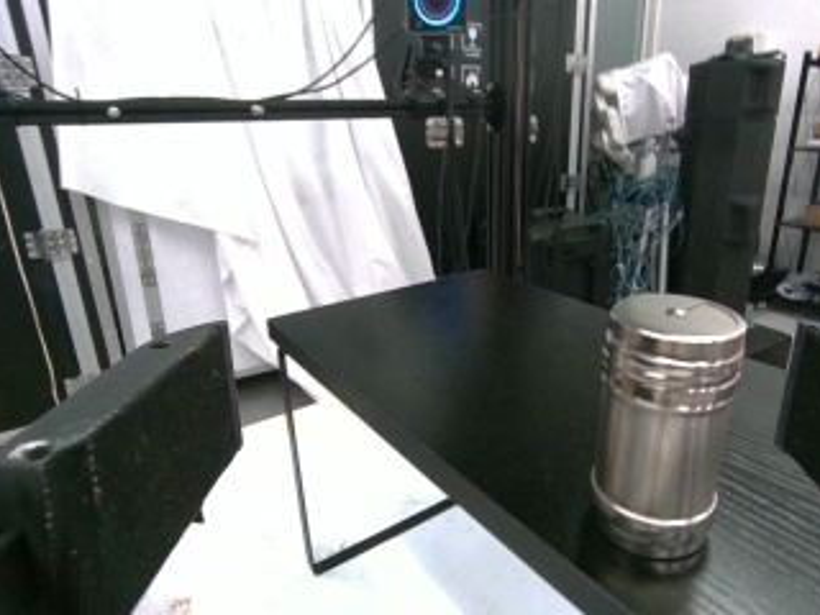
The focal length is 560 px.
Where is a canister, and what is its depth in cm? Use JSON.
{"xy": [667, 426], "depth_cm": 16.5}
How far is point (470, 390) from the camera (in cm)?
29.1
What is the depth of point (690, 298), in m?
0.184
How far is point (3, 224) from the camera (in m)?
1.532
